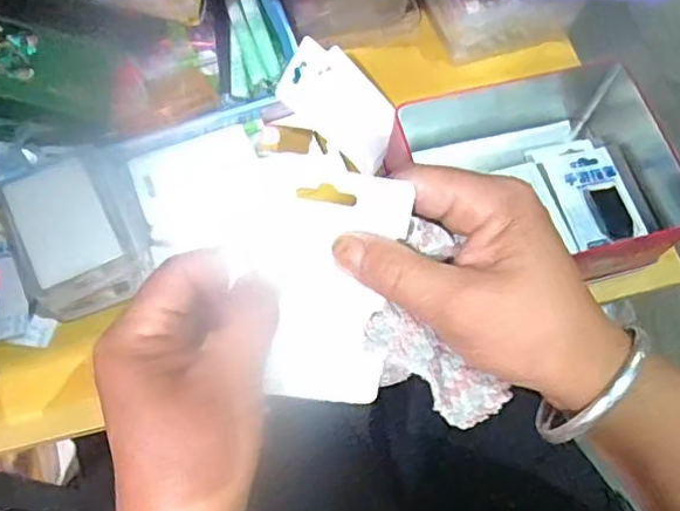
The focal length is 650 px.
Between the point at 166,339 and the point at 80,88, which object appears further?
the point at 80,88

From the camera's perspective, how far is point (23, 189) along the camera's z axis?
1.578 feet

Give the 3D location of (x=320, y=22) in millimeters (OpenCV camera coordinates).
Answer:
(-18, -212, 597)

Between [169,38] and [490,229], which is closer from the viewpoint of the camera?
[490,229]

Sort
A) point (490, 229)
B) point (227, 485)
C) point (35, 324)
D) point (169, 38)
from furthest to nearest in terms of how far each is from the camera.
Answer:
point (169, 38) → point (35, 324) → point (490, 229) → point (227, 485)

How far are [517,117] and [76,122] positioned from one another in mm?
386

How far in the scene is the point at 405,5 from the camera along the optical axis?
62.9 centimetres

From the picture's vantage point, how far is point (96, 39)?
1.785 ft

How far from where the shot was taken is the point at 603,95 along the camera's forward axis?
21.80 inches

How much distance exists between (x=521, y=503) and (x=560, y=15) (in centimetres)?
43.5

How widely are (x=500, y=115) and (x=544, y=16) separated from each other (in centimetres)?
9.7

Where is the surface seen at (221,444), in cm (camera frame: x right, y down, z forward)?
(-4.2, 6.7, 23.2)

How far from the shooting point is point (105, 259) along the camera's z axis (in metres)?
0.47

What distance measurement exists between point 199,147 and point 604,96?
342 mm

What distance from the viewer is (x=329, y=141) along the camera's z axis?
55.6 centimetres

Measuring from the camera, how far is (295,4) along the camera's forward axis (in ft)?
1.94

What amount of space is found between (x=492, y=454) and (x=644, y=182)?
0.945 ft

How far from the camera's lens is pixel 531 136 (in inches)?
32.82

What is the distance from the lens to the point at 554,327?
0.25 meters

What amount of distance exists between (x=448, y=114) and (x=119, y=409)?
1.446ft

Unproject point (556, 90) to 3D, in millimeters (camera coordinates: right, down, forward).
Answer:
(195, -148, 591)

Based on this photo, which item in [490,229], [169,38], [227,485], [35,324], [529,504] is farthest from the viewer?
[169,38]

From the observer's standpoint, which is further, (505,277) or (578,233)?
(578,233)
